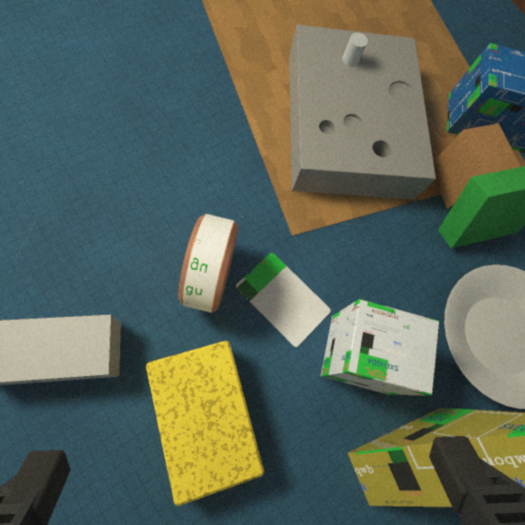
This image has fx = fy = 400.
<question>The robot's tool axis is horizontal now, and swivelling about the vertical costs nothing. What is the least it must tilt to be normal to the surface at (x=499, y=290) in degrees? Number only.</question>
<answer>61</answer>
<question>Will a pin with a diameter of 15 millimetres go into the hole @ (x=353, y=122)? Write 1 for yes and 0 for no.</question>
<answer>1</answer>
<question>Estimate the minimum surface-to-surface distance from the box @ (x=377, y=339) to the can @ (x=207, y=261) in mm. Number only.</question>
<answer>111</answer>
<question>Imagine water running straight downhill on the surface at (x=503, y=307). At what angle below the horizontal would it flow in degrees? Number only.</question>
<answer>0</answer>
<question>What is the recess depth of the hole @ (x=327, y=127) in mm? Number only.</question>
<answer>9</answer>
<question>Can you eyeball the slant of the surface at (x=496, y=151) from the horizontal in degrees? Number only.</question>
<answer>0</answer>
